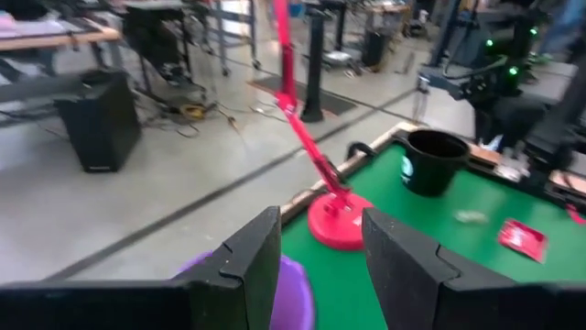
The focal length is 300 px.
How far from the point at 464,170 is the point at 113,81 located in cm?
236.1

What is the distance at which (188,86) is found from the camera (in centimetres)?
338.3

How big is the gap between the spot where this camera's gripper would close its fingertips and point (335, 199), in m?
0.460

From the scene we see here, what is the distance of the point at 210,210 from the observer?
187.1 centimetres

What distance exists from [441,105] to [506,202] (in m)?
3.127

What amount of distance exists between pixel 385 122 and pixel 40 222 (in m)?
2.850

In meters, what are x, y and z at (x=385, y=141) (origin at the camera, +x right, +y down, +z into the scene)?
(0.266, -0.078, 0.883)

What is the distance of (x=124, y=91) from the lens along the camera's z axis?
91.40 inches

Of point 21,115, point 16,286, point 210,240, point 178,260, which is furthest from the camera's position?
point 21,115

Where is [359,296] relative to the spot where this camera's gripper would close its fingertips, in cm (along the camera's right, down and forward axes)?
(9.2, 18.7, 36.5)

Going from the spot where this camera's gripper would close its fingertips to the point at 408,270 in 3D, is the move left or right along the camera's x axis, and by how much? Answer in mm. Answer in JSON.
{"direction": "right", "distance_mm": 17}

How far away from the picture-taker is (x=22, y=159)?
2.260 metres

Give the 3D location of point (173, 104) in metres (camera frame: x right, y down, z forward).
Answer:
(-1.282, -0.659, 3.102)

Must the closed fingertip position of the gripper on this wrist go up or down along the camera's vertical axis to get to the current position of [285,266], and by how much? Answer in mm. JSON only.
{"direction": "down", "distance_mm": 100}

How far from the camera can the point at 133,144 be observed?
2.458m

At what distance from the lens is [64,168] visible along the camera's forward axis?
86.53 inches

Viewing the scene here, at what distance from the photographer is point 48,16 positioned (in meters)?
2.504

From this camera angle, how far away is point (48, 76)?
2200 mm

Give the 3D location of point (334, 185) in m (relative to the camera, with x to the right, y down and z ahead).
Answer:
(0.073, 0.033, 0.554)

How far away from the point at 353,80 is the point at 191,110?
7.434 ft

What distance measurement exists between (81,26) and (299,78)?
7.774 ft

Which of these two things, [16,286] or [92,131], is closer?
[16,286]

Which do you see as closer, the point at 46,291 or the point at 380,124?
the point at 46,291

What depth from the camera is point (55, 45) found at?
6.969ft

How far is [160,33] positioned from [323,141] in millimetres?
2030

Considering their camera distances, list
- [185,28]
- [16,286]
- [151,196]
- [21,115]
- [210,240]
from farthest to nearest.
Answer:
[185,28] > [21,115] > [151,196] > [210,240] > [16,286]

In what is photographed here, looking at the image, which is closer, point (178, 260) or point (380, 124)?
point (178, 260)
